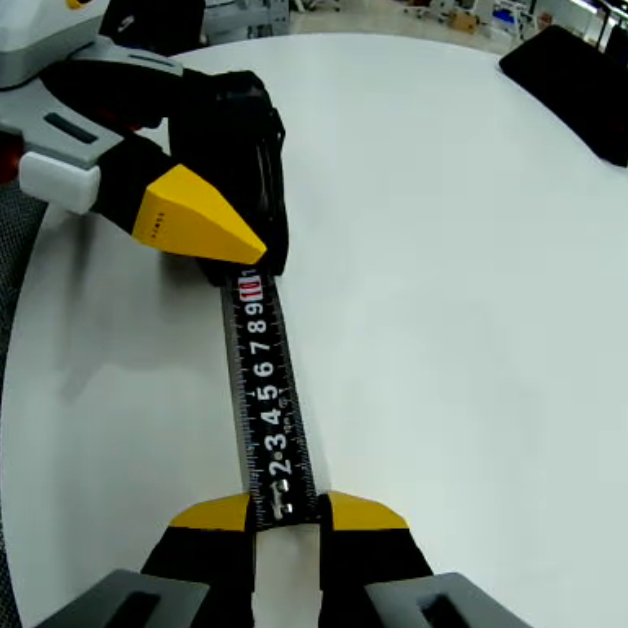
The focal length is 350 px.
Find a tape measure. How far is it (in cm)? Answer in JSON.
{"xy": [269, 421], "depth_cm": 11.6}
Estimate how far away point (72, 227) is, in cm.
20.0
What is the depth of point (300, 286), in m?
0.167
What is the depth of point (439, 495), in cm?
12.2
